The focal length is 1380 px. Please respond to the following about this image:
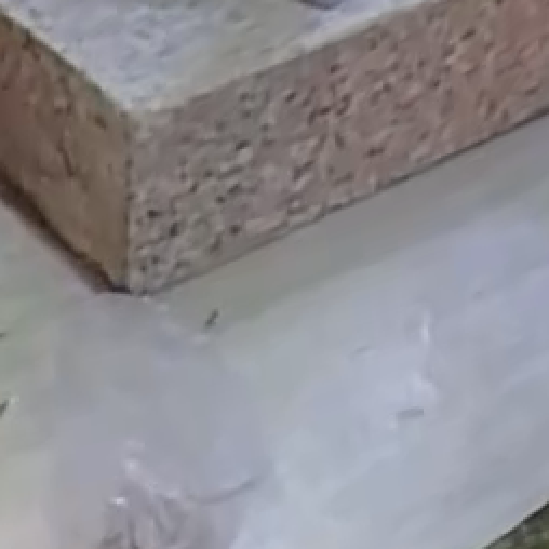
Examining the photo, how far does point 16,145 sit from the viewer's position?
0.476m

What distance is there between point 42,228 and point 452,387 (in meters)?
0.151

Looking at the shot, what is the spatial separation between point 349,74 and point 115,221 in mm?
90

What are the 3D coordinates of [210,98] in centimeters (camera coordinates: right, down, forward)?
(-1.9, -5.3, 41.6)

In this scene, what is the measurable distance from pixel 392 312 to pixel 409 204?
60mm

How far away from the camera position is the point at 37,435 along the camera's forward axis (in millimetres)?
404

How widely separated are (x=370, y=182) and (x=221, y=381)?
0.109 meters

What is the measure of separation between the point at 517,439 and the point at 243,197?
118mm

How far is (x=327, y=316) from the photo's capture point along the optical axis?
1.493ft

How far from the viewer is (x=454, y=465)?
0.408m

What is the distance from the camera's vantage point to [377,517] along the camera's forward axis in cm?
39.6

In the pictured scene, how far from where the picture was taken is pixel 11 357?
430 mm

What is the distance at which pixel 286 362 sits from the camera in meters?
0.439

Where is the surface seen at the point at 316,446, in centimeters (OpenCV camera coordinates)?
(1.2, 5.1, 41.6)

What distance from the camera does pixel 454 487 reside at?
40.3 centimetres

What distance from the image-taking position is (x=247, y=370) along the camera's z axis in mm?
435

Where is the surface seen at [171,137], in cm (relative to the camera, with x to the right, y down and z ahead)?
(-3.1, -4.1, 41.2)
